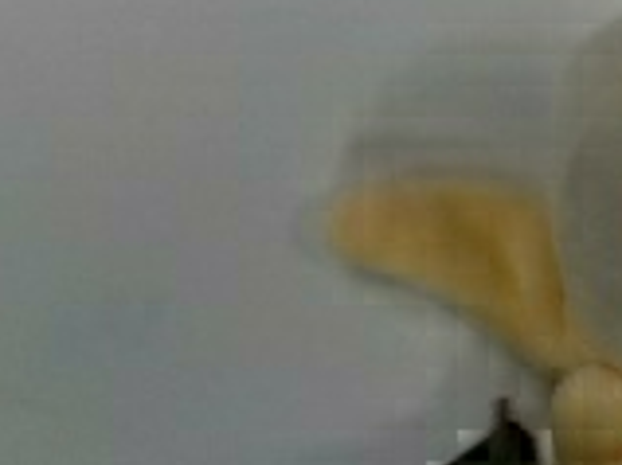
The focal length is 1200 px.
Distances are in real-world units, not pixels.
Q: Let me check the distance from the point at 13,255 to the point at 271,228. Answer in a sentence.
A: The distance is about 3.8 centimeters.
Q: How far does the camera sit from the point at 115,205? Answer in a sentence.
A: The point at 115,205 sits about 18.3 centimeters away.
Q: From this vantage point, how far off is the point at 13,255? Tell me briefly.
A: About 18.5 centimeters.
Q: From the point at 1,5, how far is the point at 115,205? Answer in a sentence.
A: I get 3.4 centimeters.
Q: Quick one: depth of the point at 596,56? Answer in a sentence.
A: I'd estimate 17.8 centimeters.
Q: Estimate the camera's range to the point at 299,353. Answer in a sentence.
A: I'd say 18.1 centimeters.
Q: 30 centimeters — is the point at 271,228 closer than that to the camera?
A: Yes
